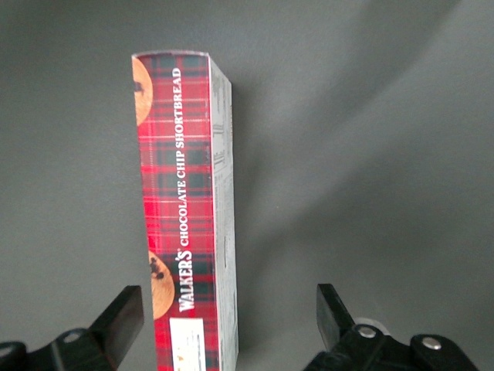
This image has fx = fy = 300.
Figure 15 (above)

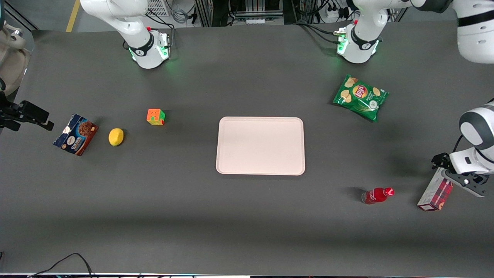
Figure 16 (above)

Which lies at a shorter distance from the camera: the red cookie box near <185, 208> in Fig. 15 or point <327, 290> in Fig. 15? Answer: point <327, 290> in Fig. 15
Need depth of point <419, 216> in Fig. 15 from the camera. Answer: around 246 mm
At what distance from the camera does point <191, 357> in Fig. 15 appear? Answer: around 177 mm
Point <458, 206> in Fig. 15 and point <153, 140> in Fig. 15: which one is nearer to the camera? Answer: point <153, 140> in Fig. 15
